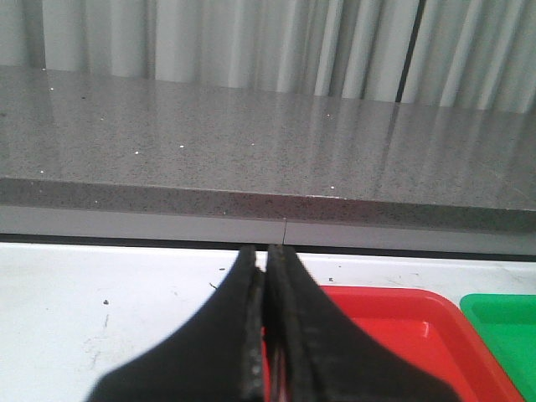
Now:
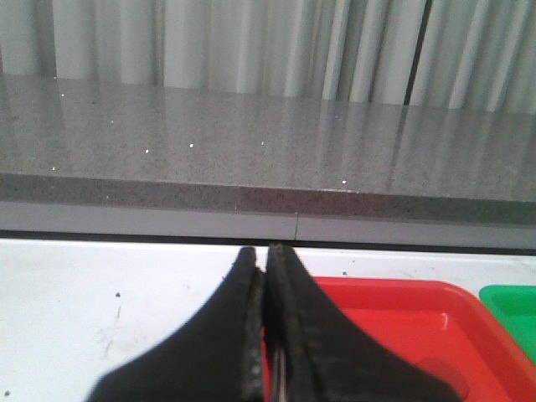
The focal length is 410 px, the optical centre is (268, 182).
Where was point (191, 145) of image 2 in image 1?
[181, 146]
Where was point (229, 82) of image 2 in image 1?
[221, 76]
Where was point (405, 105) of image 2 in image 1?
[397, 103]
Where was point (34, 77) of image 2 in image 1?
[23, 67]
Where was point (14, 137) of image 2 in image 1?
[2, 137]
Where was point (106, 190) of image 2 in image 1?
[95, 195]
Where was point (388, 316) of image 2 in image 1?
[371, 324]
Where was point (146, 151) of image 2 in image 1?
[136, 152]
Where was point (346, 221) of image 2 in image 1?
[333, 227]
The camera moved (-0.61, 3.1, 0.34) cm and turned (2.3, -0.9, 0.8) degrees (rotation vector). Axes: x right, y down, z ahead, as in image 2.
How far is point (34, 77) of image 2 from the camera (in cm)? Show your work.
Match in image 1: (23, 67)
Lens distortion: small
With the camera's turn undone = (23, 67) rotated by (-2.3, 0.9, -0.8) degrees = (33, 89)
Disparity in y = 89 - 77 = 12 px
Pixels from centre = 89 - 182 = -93 px
Depth = (focal length * move down - pixels from centre * move ahead) / disparity = (410 * 3.1 - (-93) * 0.34) / 12 = (1271 - (-31.62)) / 12 = 1302.62 / 12 = 108.6 cm
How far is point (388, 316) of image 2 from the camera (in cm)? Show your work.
Match in image 1: (371, 324)
Lens distortion: small
With the camera's turn undone = (371, 324) rotated by (-2.3, 0.9, -0.8) degrees = (382, 342)
Disparity in y = 342 - 316 = 26 px
Pixels from centre = 342 - 182 = 160 px
Depth = (focal length * move down - pixels from centre * move ahead) / disparity = (410 * 3.1 - 160 * 0.34) / 26 = (1271 - 54.4) / 26 = 1216.6 / 26 = 46.8 cm
